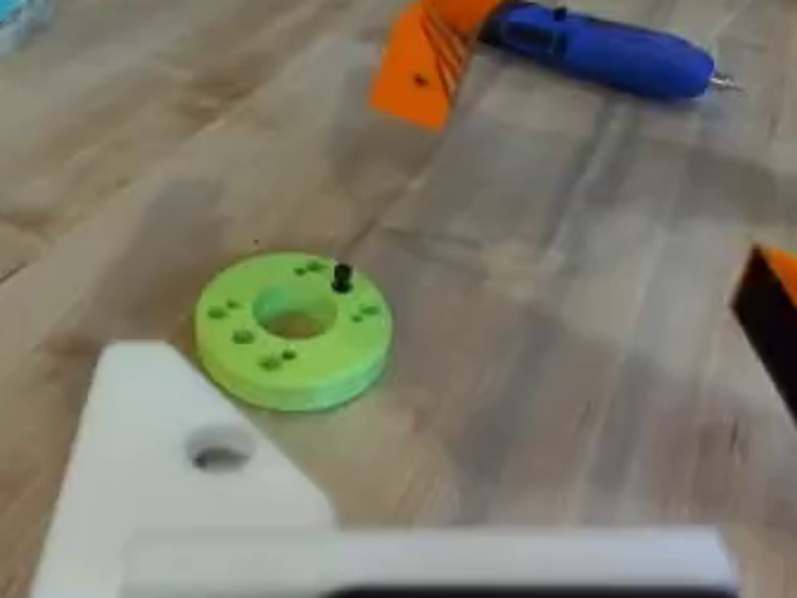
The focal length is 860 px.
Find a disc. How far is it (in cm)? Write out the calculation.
Pixel: (292, 328)
Edge pixels: (195, 332), (390, 332)
Span in pixels = 390 − 195 = 195 px
Physical span ≈ 8.6 cm
Distance from the camera = focal length × physical span ÷ span in pixels = 860 × 8.6 ÷ 195 = 37.9 cm
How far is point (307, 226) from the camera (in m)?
0.477
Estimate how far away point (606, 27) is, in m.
0.638
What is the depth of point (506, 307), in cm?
43.9
